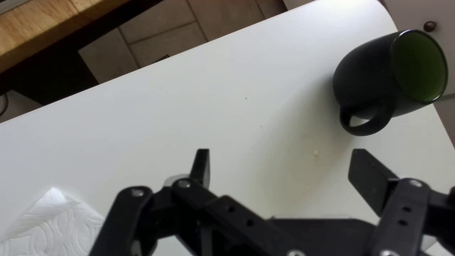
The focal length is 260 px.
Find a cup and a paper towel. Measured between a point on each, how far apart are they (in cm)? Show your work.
Cup: at (391, 75), depth ≈ 28.5 cm
Paper towel: at (54, 230), depth ≈ 26.5 cm
Offset in the image plane ≈ 38.9 cm
Depth offset = 28.5 − 26.5 = 2.0 cm
Distance = √(offset in the image plane² + depth offset²) = √(38.9² + 2.0²) = 39.0 cm
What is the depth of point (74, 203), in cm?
27.2
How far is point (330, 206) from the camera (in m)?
0.365
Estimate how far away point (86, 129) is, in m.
0.283
